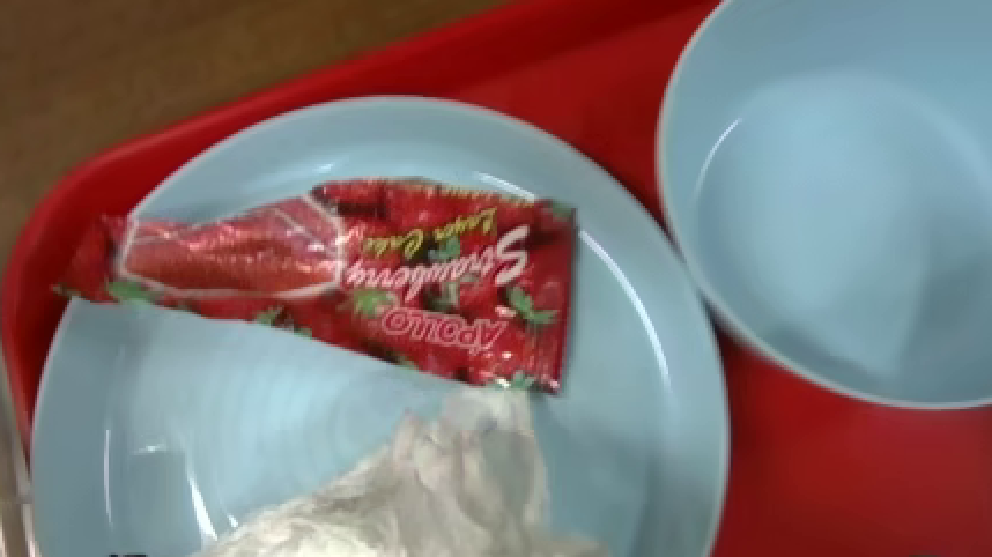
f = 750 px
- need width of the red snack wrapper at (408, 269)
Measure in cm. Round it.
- Around 4 centimeters
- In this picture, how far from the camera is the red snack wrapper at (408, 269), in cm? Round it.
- Around 21 centimeters
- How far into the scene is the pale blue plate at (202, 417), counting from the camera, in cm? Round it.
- Around 22 centimeters
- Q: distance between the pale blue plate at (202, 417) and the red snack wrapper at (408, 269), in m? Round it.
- Around 0.07 meters
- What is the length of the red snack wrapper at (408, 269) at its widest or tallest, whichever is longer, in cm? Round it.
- Around 13 centimeters
